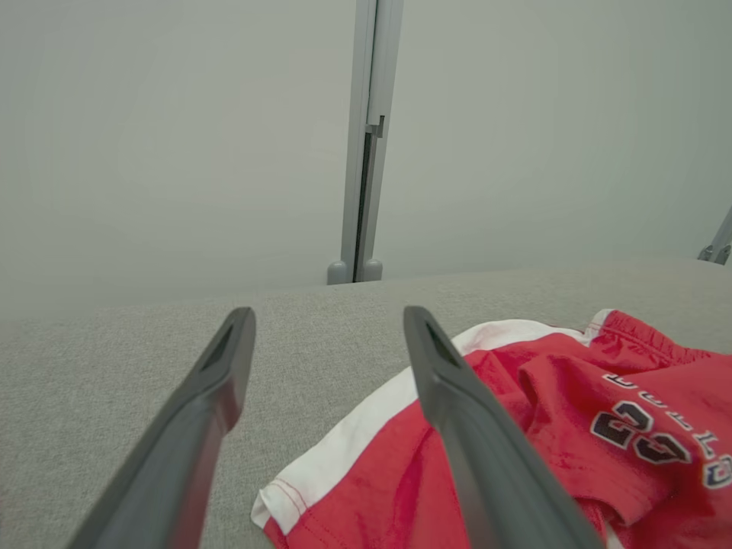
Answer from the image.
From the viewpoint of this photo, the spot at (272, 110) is 580 millimetres away.
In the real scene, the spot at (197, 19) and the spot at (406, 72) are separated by 319 millimetres, point to point.
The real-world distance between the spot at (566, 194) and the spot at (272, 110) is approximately 633 millimetres.
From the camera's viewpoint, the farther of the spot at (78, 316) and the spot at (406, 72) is the spot at (406, 72).
